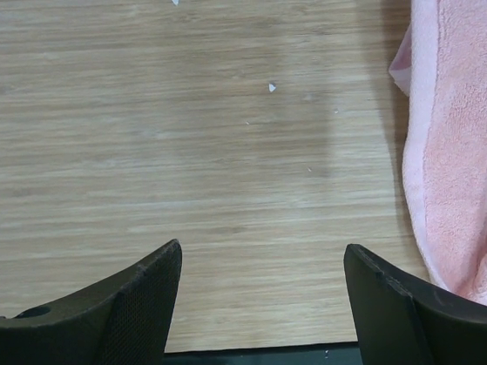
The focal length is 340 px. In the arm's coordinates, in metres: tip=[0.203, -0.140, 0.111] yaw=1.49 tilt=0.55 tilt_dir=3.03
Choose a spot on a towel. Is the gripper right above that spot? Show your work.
Towel: pixel (470, 64)
Spot straight below the gripper: (263, 189)
Error right in the image ≈ 0.134 m
Error up in the image ≈ 0.085 m
Image right, in the arm's axes = (cos(yaw), sin(yaw)) = (cos(1.49), sin(1.49)) = (0.081, 0.997)
Image up, in the arm's axes = (-sin(yaw), cos(yaw)) = (-0.997, 0.081)
Move = error right · image right + error up · image up = 0.134 · (0.081, 0.997) + 0.085 · (-0.997, 0.081) = (-0.074, 0.140) m
Goal = tip + move = (0.203, -0.140) + (-0.074, 0.140) = (0.129, 0.000) m
Distance to move = √((-0.074)² + 0.140²) = 0.158 m
Lined up (within 0.02 m)? 0.158 ≥ 0.02, so no
